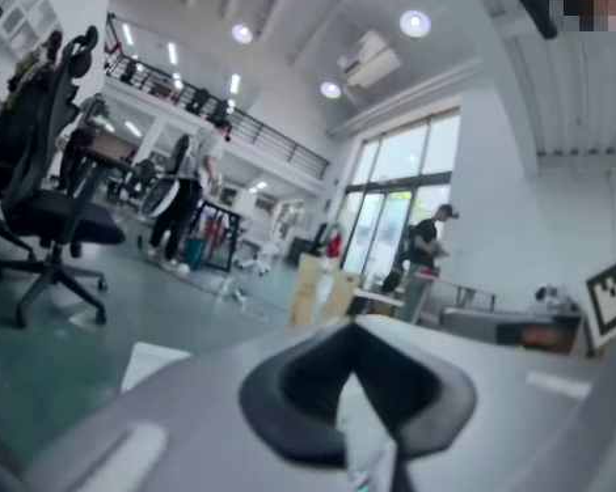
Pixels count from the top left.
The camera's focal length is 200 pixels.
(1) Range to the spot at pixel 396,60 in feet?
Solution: Maybe 9.6 ft.
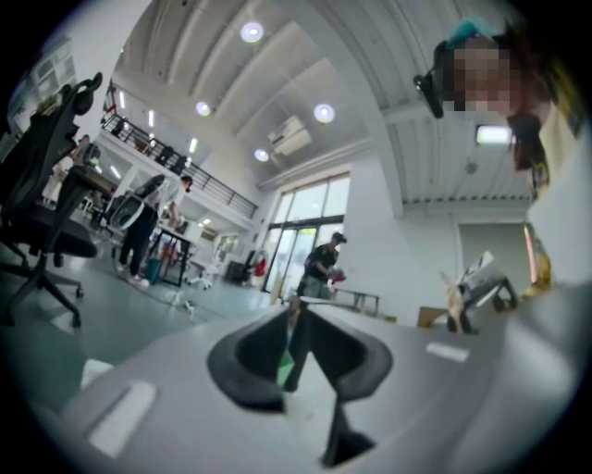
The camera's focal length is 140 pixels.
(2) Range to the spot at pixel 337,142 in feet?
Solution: Maybe 14.5 ft.
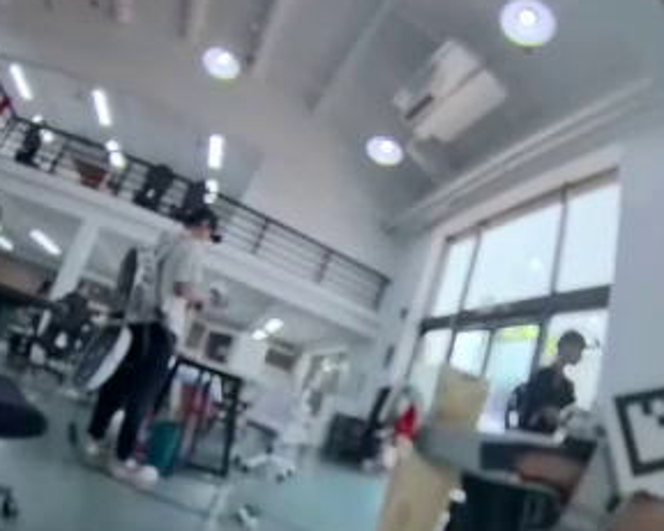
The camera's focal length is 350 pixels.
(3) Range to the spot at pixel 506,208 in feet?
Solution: Maybe 17.1 ft.
